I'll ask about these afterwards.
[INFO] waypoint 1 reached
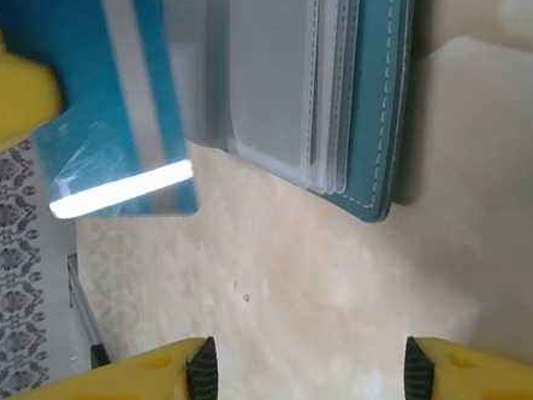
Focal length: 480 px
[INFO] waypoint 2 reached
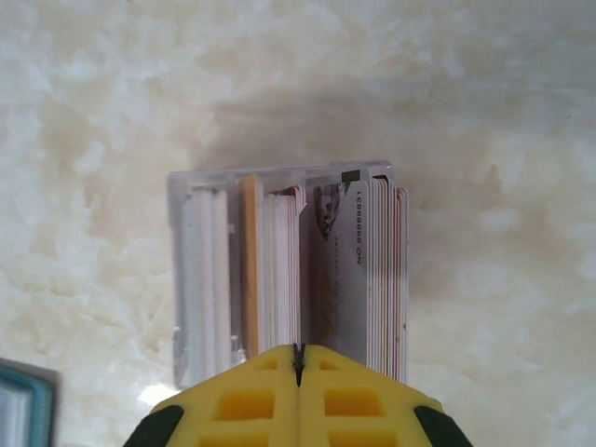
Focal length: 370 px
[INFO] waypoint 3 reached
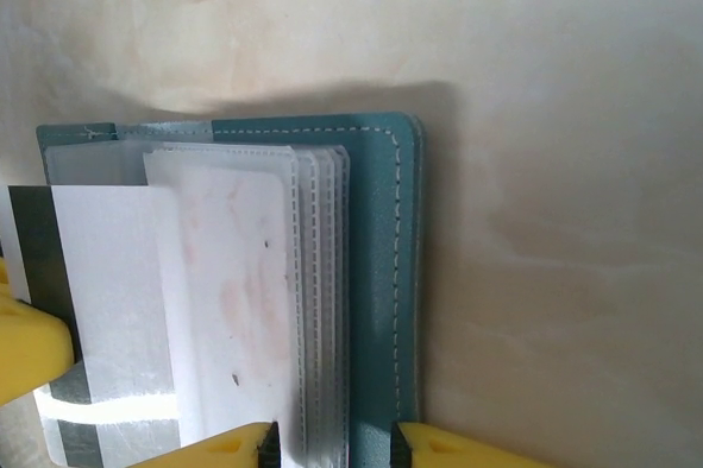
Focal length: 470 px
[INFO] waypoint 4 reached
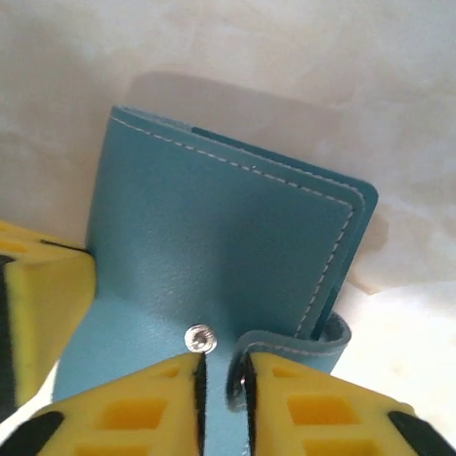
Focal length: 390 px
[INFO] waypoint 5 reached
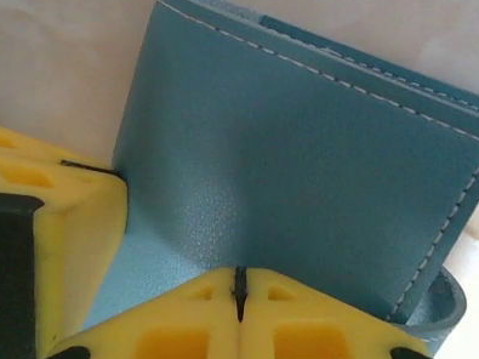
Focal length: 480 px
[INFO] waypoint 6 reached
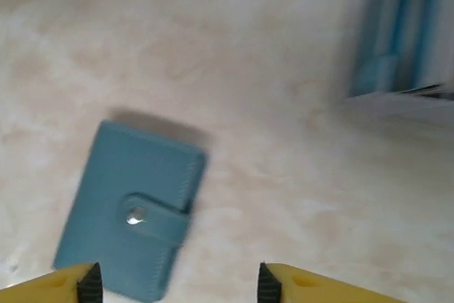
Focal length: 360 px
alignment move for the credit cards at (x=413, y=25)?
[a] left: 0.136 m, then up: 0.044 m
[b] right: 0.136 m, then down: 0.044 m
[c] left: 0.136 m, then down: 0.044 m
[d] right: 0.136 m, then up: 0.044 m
d
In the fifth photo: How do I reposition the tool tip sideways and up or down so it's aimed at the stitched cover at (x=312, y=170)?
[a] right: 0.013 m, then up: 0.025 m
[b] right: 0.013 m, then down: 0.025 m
a
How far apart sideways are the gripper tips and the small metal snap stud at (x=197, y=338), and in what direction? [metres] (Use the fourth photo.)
left: 0.008 m
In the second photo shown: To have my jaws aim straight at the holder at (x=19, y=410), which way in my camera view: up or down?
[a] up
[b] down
b
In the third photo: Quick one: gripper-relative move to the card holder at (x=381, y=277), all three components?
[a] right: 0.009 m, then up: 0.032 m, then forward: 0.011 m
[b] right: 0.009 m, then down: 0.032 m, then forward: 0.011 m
a
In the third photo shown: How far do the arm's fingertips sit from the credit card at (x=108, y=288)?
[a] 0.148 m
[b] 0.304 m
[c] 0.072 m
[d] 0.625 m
c
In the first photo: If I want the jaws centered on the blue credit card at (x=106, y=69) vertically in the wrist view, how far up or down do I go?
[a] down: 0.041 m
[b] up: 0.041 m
b
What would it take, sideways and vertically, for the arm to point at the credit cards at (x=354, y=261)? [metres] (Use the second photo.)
right: 0.019 m, then up: 0.008 m
